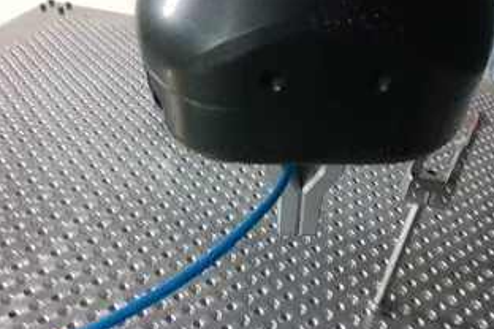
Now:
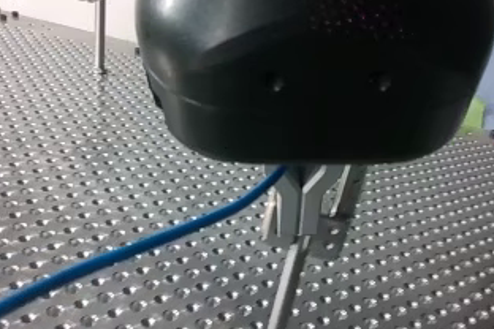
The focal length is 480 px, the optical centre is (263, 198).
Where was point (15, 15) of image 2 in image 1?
[68, 5]
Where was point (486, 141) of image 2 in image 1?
out of view
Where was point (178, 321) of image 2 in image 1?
[306, 255]
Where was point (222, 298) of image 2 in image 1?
[329, 237]
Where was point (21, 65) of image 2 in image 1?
[101, 58]
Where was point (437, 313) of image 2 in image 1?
[478, 237]
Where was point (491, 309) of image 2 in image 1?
out of view
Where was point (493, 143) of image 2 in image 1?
out of view
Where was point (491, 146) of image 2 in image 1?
out of view
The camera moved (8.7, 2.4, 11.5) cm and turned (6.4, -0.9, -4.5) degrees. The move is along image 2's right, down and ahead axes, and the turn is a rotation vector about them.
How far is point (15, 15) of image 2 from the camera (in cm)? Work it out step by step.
Match in image 1: (68, 5)
Lens distortion: small
Corrected for the turn = (68, 5) rotated by (-6.4, 0.9, 4.5) degrees = (97, 52)
Parallax in x = 97 - 15 = 82 px
Pixels from centre = 97 - 263 = -166 px
Depth = (focal length × move right - pixels from centre × move ahead) / parallax = (480 × 8.7 - (-166) × 11.5) / 82 = (4176 - (-1909)) / 82 = 6085 / 82 = 74.2 cm
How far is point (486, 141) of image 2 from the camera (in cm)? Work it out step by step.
Match in image 1: out of view, so can't triangulate
Estimated depth ≈ 67.0 cm
